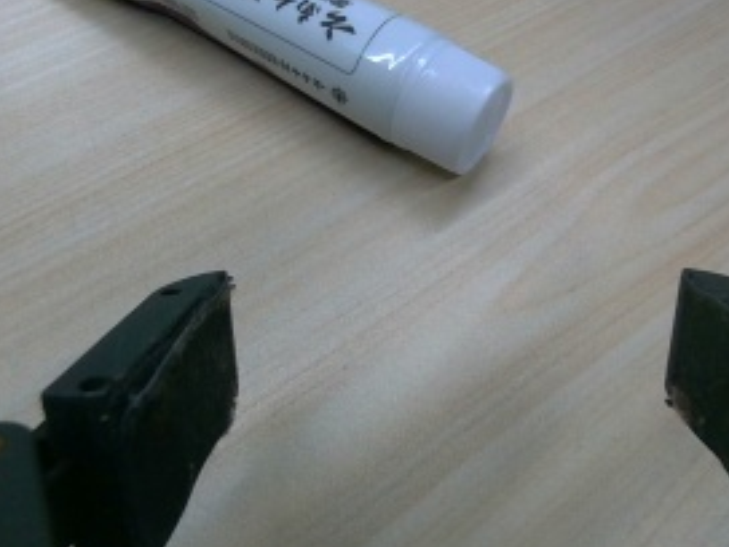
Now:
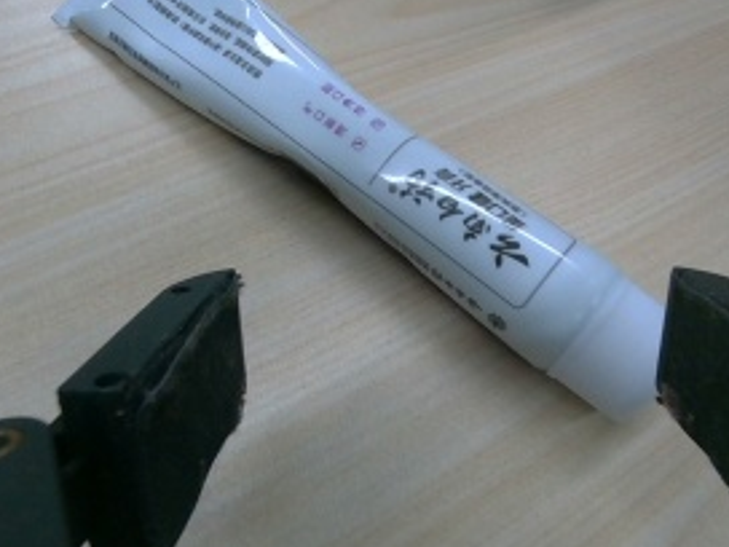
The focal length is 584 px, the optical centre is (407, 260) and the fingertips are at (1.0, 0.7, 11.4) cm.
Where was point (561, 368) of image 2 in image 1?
[398, 129]
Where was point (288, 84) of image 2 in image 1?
out of view
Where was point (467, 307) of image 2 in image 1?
[314, 92]
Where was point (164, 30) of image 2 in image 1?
out of view
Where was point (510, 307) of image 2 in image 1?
[344, 74]
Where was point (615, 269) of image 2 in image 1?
[434, 33]
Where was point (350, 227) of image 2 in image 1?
[218, 57]
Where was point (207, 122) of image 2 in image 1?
out of view
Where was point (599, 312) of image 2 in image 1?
[418, 64]
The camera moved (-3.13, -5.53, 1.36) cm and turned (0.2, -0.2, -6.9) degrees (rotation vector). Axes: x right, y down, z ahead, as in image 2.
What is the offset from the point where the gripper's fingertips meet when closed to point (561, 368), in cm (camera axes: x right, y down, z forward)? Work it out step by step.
Match in image 1: (398, 129)
Lens distortion: small
With the camera's turn undone = (398, 129) rotated by (-0.2, 0.2, 6.9) degrees = (416, 131)
Shift in y = 131 - 368 = -237 px
Pixels from centre = 131 - 260 = -129 px
Depth = (focal length * move down - pixels from centre * move ahead) / shift = (584 * (-5.53) - (-129) * 1.36) / (-237) = (-3229.52 - (-175.44)) / (-237) = -3054.08 / (-237) = 12.9 cm
Right of the camera = (x - centre x) * depth / focal length = (561 - 407) * 12.9 / 584 = 3.4 cm
Down from the camera = (y - centre y) * depth / focal length = (368 - 260) * 12.9 / 584 = 2.4 cm
From the fingertips = (right, down, depth) - fingertips = (3.4, 2.4, 12.9) - (1.0, 0.7, 11.4) = (2.4, 1.7, 1.5) cm
If I closed now, would that point be between the fingertips? no
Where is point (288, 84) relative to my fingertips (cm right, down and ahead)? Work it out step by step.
Match in image 1: out of view, so can't triangulate
Depth ~ 14.6 cm
Right of the camera = (x - centre x) * depth / focal length = (288 - 407) * 14.6 / 584 = -3.0 cm
Down from the camera = (y - centre y) * depth / focal length = (84 - 260) * 14.6 / 584 = -4.4 cm
From the fingertips = (right, down, depth) - fingertips = (-3.0, -4.4, 14.6) - (1.0, 0.7, 11.4) = (-4.0, -5.1, 3.2) cm
If I closed now, would that point be between the fingertips? no
